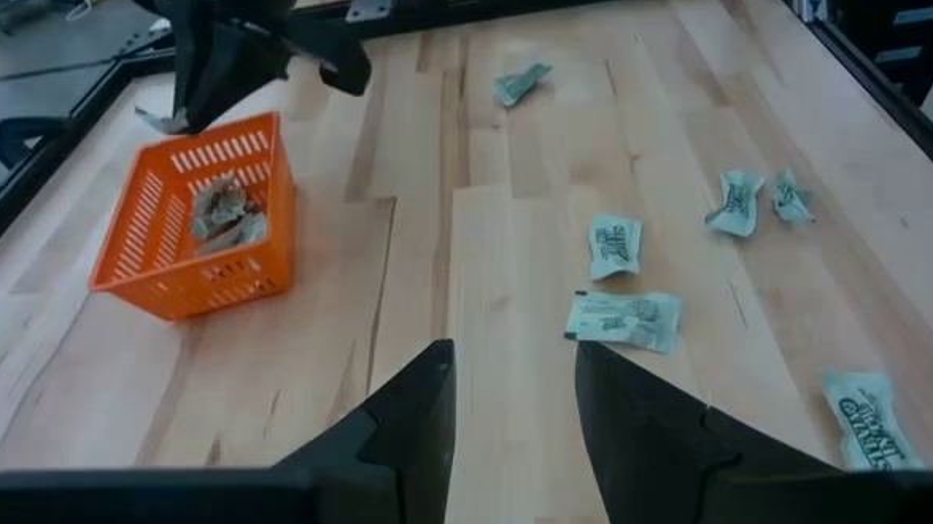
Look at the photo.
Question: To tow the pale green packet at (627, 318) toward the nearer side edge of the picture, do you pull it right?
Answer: yes

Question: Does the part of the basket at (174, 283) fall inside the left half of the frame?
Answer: yes

